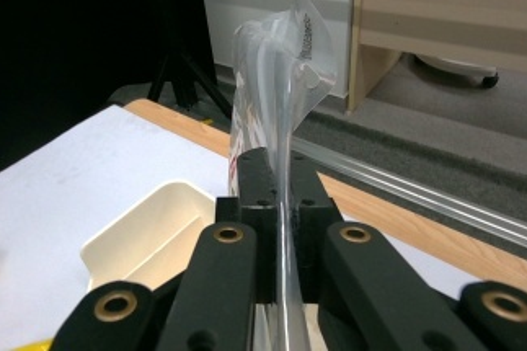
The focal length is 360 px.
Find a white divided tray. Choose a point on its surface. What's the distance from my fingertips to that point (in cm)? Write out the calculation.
Where the fingertips would meet: pixel (266, 175), depth ≈ 11.2 cm
White divided tray: pixel (139, 248), depth ≈ 37.9 cm
Ahead = object depth − fingertip depth = 37.9 − 11.2 = 26.7 cm
Right of the fingertips ≈ -11.5 cm
Down from the fingertips ≈ 9.4 cm
Total distance = √(ahead² + right² + down²) = √(26.7² + (-11.5)² + 9.4²) = 30.6 cm
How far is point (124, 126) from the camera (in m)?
0.640
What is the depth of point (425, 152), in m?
1.330
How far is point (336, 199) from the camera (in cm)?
46.2
